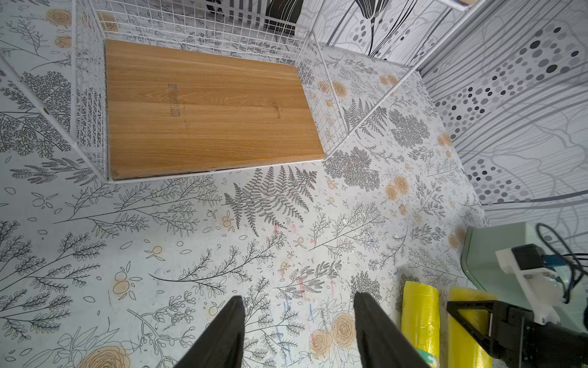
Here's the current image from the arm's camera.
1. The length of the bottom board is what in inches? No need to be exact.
11 inches
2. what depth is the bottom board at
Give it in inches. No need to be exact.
12 inches
